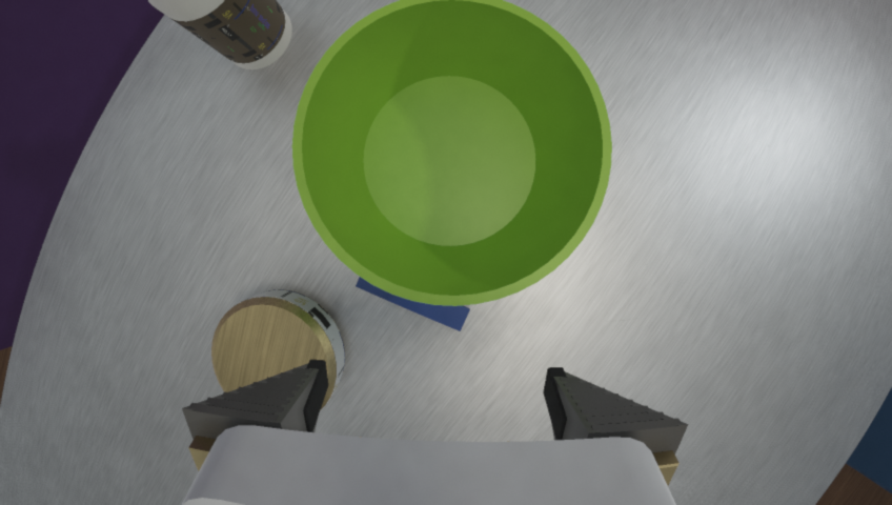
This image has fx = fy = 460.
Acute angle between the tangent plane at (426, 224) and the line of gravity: 90°
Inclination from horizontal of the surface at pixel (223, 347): 0°
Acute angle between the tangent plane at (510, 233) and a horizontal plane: 70°
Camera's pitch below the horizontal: 85°
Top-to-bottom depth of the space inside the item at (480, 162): 7cm
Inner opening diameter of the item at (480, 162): 14cm
